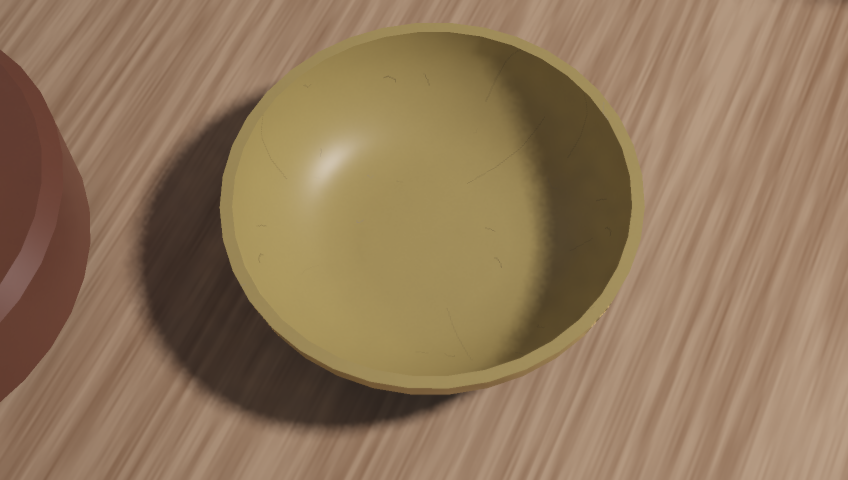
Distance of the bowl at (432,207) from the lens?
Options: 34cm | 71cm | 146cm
34cm
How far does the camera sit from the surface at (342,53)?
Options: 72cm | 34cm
34cm
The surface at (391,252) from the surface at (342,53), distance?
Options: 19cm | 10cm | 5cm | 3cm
5cm
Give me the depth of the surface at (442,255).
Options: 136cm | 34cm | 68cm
34cm
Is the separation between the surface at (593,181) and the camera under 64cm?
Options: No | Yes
Yes
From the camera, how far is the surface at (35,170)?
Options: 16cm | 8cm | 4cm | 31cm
31cm
